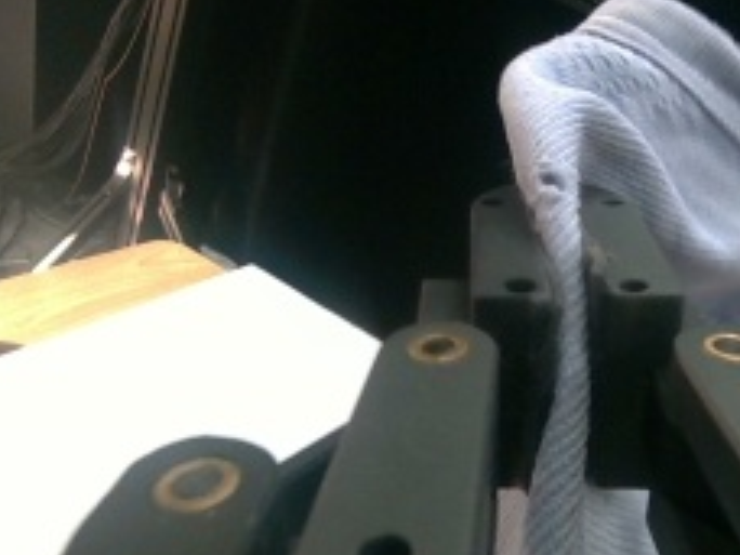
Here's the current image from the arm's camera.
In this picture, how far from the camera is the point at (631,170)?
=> 0.122 m.
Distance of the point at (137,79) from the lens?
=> 1.647 m.
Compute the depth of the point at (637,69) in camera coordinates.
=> 0.127 m.
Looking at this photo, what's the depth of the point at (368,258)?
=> 1.571 m.
